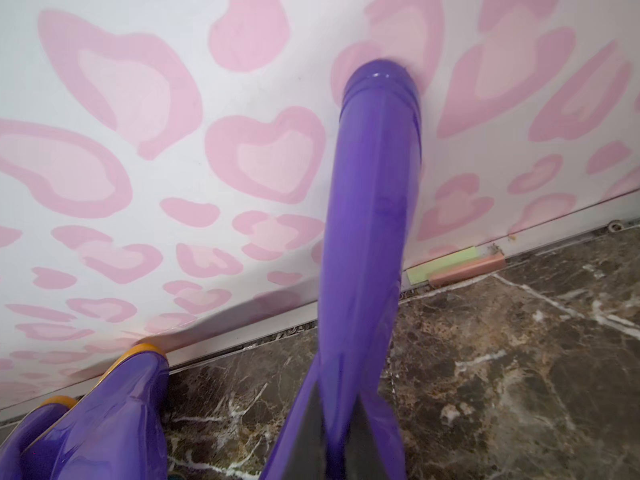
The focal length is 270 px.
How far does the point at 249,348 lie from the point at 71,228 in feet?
0.72

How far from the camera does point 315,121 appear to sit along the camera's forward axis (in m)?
0.15

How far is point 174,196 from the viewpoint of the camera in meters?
0.18

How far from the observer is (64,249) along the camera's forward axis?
21.3cm

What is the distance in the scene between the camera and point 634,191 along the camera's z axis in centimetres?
24.3

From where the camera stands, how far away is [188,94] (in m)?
0.13

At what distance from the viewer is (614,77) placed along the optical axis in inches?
5.86

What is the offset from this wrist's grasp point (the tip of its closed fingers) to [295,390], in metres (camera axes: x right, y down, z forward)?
(-0.031, 0.102, 0.199)

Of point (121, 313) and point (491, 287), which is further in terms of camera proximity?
point (121, 313)

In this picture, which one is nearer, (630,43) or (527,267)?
(630,43)

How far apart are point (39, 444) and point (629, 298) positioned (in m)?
0.60

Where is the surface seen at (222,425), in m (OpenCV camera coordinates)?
(-0.113, 0.201, 0.315)

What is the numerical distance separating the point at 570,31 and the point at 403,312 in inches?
8.96

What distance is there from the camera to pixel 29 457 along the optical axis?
1.006 feet

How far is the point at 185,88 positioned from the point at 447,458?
301mm

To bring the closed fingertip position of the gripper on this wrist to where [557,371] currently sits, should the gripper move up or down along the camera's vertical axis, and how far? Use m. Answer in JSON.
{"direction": "down", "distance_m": 0.047}

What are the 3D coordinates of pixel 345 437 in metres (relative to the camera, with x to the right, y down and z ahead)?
(0.006, 0.046, 0.067)

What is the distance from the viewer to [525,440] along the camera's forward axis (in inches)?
7.79

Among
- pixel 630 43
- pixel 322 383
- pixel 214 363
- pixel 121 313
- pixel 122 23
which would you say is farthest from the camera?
pixel 214 363

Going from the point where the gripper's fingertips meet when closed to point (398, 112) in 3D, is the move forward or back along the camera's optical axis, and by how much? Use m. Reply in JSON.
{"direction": "forward", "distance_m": 0.022}

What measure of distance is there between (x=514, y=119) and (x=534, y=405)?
0.662 ft

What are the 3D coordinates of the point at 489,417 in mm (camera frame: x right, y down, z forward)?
(139, 136, 213)

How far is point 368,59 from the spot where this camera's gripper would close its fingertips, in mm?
138

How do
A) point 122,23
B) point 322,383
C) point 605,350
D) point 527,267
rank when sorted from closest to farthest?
point 322,383
point 122,23
point 605,350
point 527,267

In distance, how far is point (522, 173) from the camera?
205 mm

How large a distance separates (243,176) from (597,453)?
0.30 meters

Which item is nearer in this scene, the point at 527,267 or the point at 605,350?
the point at 605,350
